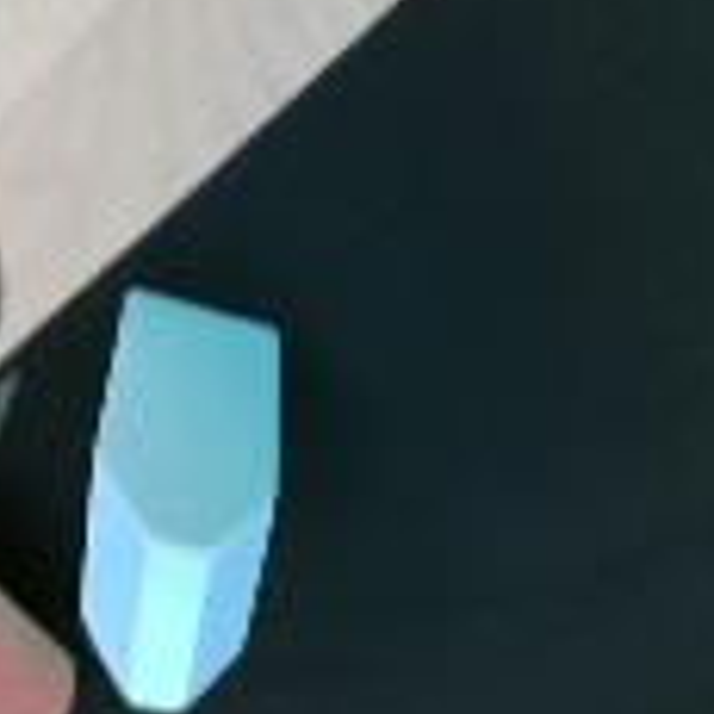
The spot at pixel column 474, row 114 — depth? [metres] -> 0.222 metres
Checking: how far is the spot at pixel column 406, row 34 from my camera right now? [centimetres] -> 20.9 centimetres
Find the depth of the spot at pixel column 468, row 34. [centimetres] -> 21.0 centimetres
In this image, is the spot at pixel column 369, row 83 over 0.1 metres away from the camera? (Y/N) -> Y
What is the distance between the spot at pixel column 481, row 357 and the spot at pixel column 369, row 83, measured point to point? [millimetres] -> 85 millimetres
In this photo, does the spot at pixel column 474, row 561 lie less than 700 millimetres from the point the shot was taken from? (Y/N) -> Y
